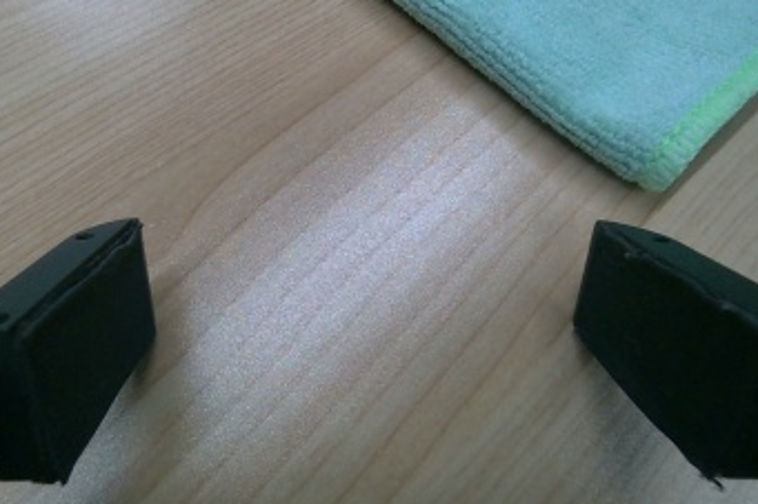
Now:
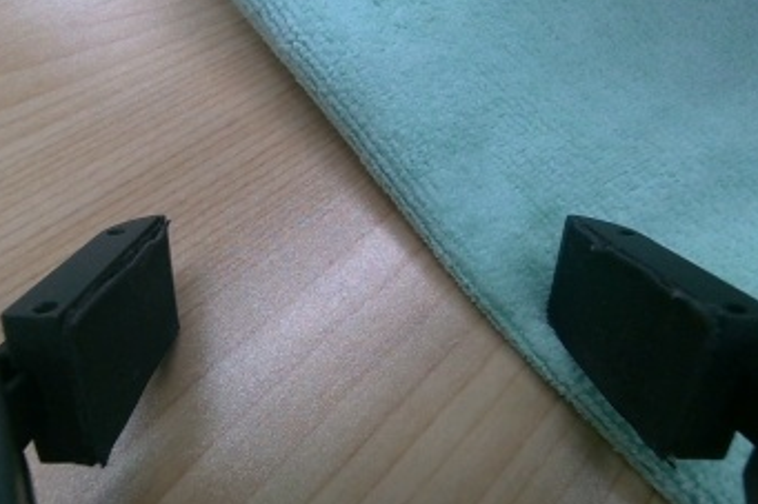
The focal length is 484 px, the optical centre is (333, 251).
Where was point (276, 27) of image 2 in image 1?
out of view
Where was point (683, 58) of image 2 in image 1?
out of view
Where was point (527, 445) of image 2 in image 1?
[553, 176]
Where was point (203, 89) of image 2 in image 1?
out of view
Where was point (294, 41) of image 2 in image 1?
out of view
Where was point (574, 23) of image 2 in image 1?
out of view
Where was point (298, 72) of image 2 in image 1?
out of view
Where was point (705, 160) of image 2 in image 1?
out of view
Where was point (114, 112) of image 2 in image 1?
out of view
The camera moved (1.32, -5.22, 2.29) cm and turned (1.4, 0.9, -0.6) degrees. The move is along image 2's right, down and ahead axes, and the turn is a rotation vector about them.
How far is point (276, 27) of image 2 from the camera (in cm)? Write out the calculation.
Same point in image 1: out of view, so can't triangulate
Depth by eye ≈ 10.9 cm
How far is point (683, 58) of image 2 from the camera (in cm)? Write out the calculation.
Same point in image 1: out of view, so can't triangulate
Depth by eye ≈ 12.9 cm
